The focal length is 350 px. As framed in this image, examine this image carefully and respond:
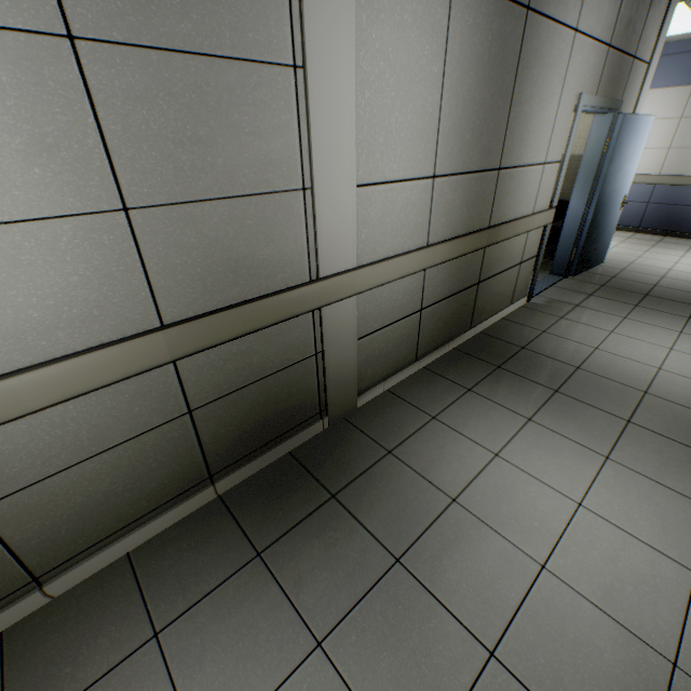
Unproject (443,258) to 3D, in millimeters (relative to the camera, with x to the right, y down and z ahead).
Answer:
(776, -690, 2742)

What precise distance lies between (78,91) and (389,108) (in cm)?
147

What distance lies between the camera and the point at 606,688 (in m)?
1.31

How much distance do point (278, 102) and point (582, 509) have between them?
8.57 ft

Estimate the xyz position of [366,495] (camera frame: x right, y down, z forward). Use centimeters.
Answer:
(13, 89, 206)

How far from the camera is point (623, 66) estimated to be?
387 cm

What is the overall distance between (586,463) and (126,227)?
2822 mm

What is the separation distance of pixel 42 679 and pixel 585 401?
3.52m

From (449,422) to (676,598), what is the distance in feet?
4.49

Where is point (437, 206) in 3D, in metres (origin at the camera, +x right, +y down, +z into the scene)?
(0.68, -1.02, 2.54)

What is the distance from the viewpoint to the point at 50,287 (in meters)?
1.22

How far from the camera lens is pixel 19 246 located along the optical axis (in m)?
1.13

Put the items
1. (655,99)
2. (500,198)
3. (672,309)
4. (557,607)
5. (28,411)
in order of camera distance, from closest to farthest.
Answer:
(28,411) → (557,607) → (500,198) → (672,309) → (655,99)

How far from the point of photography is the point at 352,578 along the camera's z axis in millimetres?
1668

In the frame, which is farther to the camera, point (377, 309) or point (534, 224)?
point (534, 224)

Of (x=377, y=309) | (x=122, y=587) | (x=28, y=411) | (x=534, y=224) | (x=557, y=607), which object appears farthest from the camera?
(x=534, y=224)

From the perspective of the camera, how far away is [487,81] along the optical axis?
240 cm

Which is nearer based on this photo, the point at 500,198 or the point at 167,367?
the point at 167,367

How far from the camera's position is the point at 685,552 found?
68.4 inches

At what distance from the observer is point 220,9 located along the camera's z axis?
1.26 metres

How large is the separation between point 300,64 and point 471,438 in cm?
236

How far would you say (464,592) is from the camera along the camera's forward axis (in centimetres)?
161

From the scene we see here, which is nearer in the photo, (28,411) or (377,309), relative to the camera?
(28,411)
